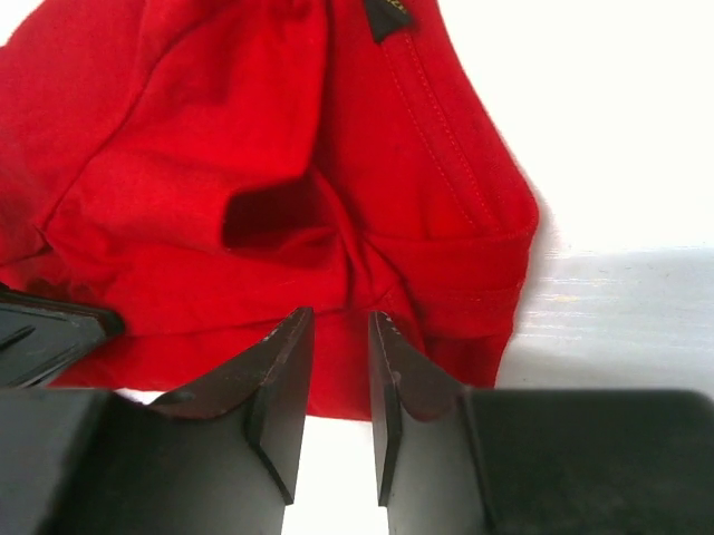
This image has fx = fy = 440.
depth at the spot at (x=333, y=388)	17.1 centimetres
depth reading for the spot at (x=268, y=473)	9.2 centimetres
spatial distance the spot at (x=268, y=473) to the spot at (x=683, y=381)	11.8 centimetres
